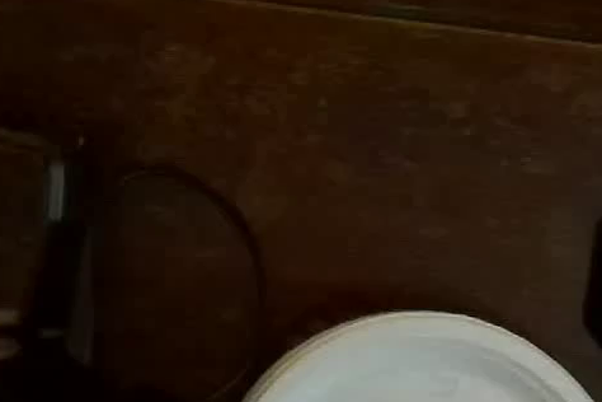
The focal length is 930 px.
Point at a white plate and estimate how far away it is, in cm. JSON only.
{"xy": [433, 389], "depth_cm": 56.6}
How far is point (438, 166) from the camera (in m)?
0.58
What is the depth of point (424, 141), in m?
0.58
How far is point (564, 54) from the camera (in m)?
0.57
